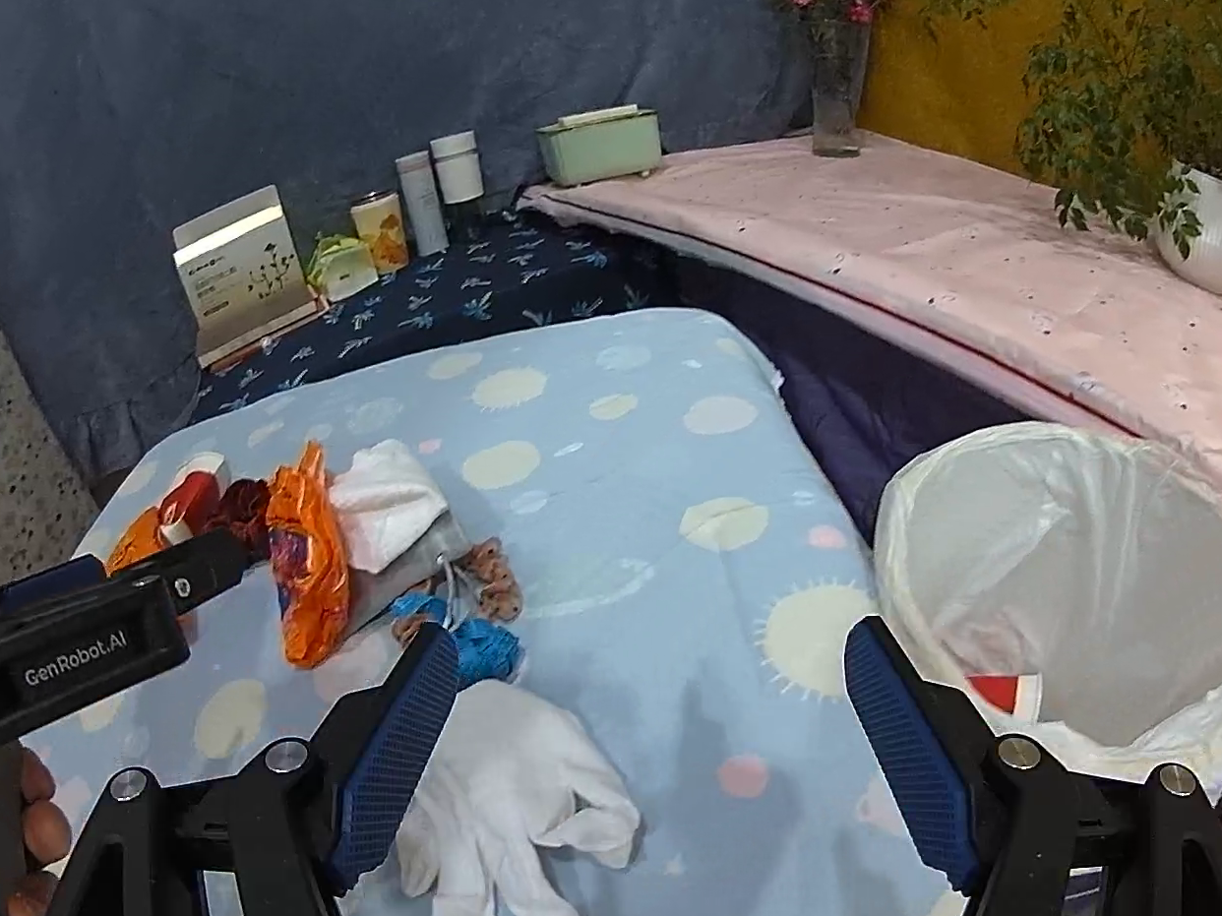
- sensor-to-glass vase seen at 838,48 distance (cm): 91.0
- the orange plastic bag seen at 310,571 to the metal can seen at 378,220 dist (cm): 82.7
